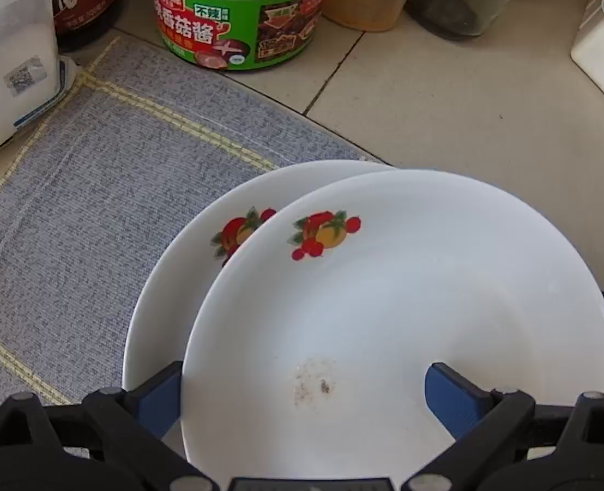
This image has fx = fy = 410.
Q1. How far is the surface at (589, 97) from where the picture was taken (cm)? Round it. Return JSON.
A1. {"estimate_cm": 27}

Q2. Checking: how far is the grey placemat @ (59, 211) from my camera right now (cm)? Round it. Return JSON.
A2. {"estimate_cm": 18}

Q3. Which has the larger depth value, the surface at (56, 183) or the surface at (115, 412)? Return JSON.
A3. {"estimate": "surface at (56, 183)"}

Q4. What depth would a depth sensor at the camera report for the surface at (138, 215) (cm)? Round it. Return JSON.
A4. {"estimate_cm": 18}

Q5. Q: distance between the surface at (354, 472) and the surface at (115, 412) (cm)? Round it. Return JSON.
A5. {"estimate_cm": 10}

